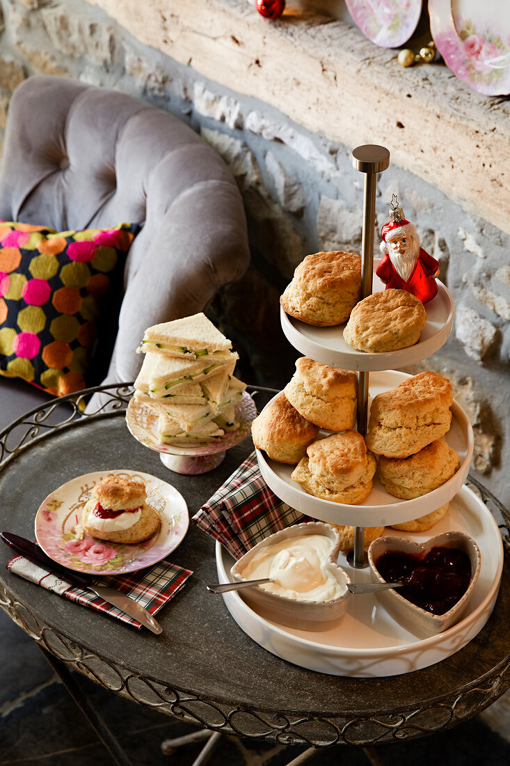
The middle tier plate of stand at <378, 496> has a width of 17.0 cm.
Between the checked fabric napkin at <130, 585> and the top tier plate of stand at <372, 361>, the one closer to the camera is the top tier plate of stand.
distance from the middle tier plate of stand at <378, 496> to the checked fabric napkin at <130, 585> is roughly 28.9 cm
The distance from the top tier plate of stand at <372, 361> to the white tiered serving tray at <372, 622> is 27.7 cm.
